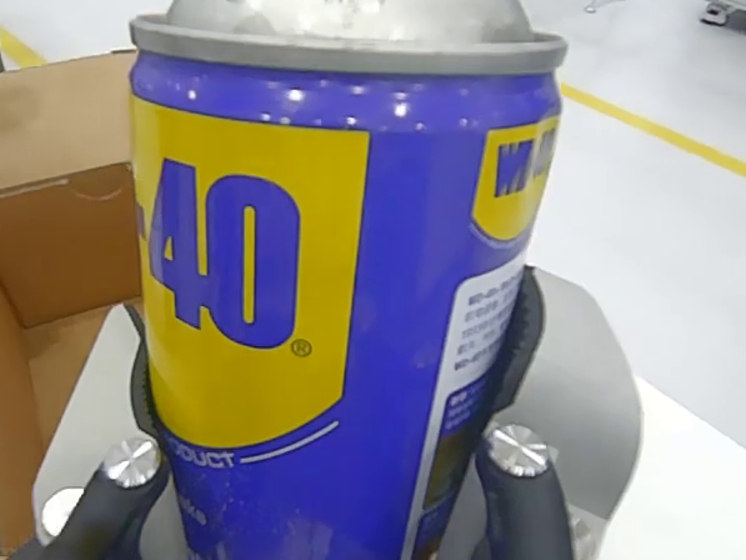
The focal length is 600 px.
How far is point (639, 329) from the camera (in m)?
1.487
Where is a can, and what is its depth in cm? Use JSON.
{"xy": [346, 128], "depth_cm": 6.8}
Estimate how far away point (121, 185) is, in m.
0.505
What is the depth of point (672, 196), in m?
1.873
